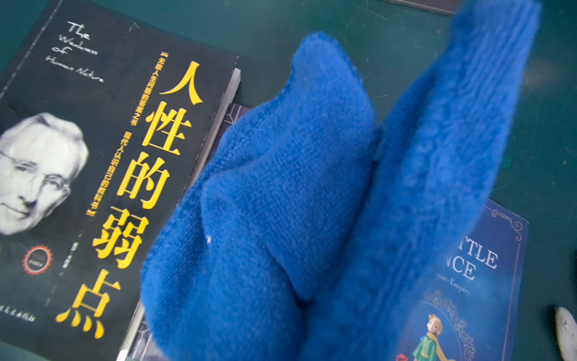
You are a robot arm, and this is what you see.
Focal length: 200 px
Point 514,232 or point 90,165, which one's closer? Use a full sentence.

Point 90,165 and point 514,232 differ in depth, and the closer of them is point 90,165.

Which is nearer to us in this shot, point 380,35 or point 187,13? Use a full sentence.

Between point 380,35 and point 187,13, the one closer to the camera is point 187,13.

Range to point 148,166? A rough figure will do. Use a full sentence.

The estimated depth of point 148,166 from the camera is 6 inches.

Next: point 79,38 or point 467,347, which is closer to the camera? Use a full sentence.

Of point 79,38 and point 467,347, nearest the camera position is point 79,38.

